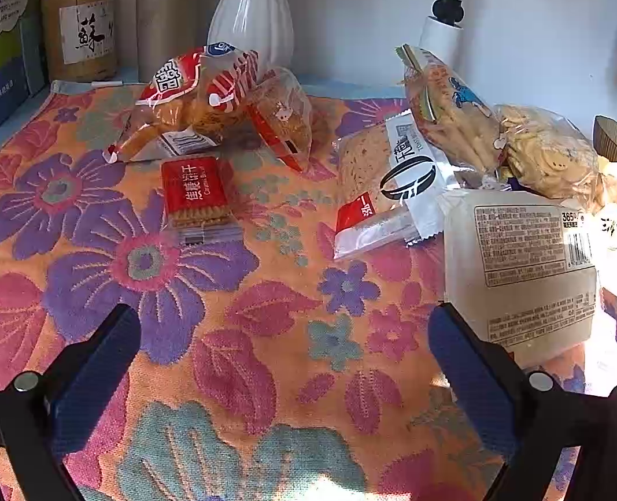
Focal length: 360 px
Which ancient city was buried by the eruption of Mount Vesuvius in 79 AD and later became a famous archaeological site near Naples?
The city was Pompeii.
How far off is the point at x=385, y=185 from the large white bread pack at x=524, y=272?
Around 3.6 inches.
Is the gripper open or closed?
It is open.
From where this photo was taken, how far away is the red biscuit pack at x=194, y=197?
The red biscuit pack at x=194, y=197 sits about 7.7 inches away.
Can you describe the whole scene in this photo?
A table covered with a bright, flower-patterned cloth holds several packaged foods, mostly in clear and red wrappers. A white ribbed vase and a few other containers stand at the back near a pale wall. Two dark gripper fingers reach in from the lower left and right.
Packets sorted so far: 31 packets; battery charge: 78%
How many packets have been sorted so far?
31 packets
